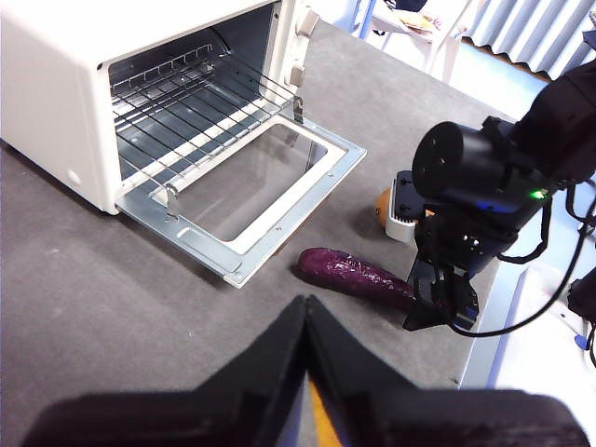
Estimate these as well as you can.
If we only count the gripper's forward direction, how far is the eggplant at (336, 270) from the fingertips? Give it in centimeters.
I'd say 30.6 cm.
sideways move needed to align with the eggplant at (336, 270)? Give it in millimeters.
For the eggplant at (336, 270): 33 mm to the right.
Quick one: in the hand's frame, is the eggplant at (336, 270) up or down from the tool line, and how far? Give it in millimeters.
The gripper's vertical error to the eggplant at (336, 270), expressed in its own frame, is 136 mm down.
